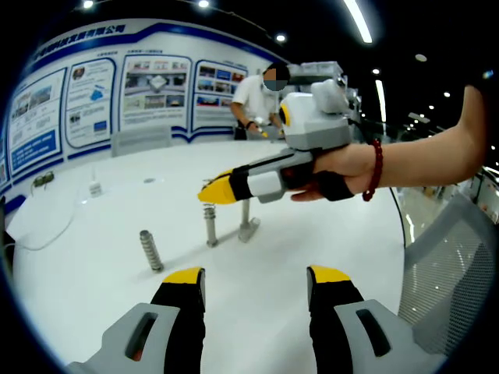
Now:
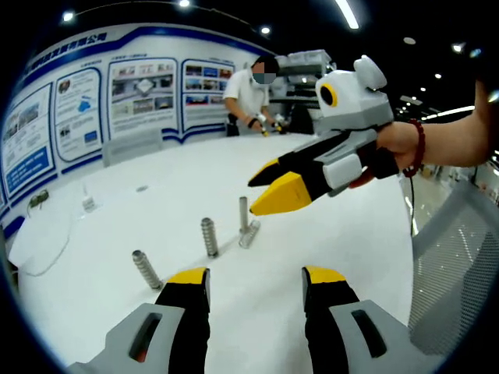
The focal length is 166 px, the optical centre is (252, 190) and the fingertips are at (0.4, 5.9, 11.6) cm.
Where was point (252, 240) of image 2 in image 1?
[251, 235]
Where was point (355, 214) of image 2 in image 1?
[351, 221]
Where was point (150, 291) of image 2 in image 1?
[151, 272]
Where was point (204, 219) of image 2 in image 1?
[207, 208]
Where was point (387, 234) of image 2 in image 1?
[379, 241]
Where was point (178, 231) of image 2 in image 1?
[181, 220]
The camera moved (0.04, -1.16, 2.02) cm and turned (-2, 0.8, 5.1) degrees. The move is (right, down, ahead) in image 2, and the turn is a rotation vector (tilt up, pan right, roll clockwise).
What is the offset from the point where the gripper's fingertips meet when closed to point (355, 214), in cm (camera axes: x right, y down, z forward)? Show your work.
Match in image 1: (351, 221)
Lens distortion: too large to triangulate
Depth: about 28.3 cm
Right of the camera: about 20.6 cm
Down from the camera: about 4.8 cm
Offset = (right, down, depth) - fingertips = (20.6, 4.8, 28.3) - (0.4, 5.9, 11.6) = (20.2, -1.1, 16.7) cm
Would the fingertips close on that exact spot? no
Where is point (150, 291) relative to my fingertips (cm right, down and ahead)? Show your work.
Match in image 1: (151, 272)
Lens distortion: too large to triangulate
Depth: about 14.1 cm
Right of the camera: about -12.0 cm
Down from the camera: about 11.8 cm
Offset = (right, down, depth) - fingertips = (-12.0, 11.8, 14.1) - (0.4, 5.9, 11.6) = (-12.4, 5.9, 2.5) cm
Would the fingertips close on that exact spot? no
